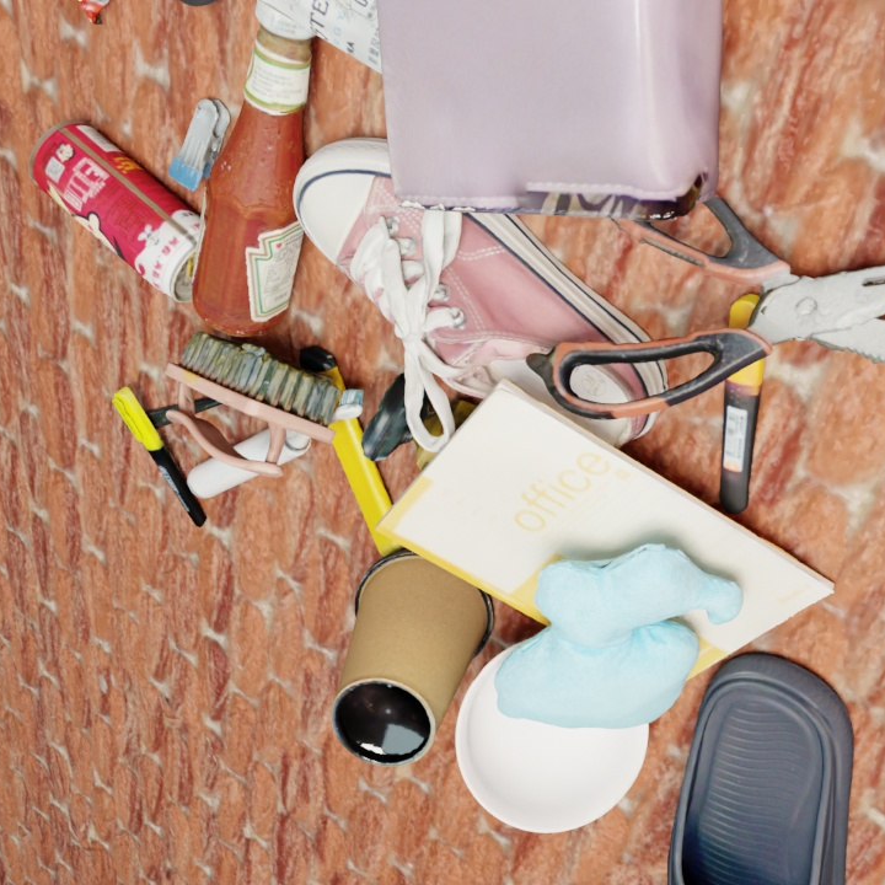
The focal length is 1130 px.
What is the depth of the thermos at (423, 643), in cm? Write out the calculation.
Edge pixels: (446, 571), (349, 751)
Real size across the view ≈ 12.7 cm
Size in the image = sqrt((446 - 349)^2 + (751 - 571)^2) = 204 px
Depth = focal length * real size / size in the image = 1130 * 12.7 / 204 = 70.3 cm
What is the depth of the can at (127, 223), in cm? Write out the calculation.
Edge pixels: (41, 137), (196, 267)
Real size across the view ≈ 13.0 cm
Size in the image = sqrt((196 - 41)^2 + (267 - 137)^2) = 202 px
Depth = focal length * real size / size in the image = 1130 * 13.0 / 202 = 72.7 cm
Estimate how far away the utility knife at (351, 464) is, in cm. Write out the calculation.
Edge pixels: (311, 345), (393, 551)
Real size across the view ≈ 14.6 cm
Size in the image = sqrt((393 - 311)^2 + (551 - 345)^2) = 222 px
Depth = focal length * real size / size in the image = 1130 * 14.6 / 222 = 74.3 cm
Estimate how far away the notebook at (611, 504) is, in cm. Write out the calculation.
Edge pixels: (440, 452), (750, 643)
Real size across the view ≈ 19.6 cm
Size in the image = sqrt((750 - 440)^2 + (643 - 452)^2) = 364 px
Depth = focal length * real size / size in the image = 1130 * 19.6 / 364 = 60.8 cm
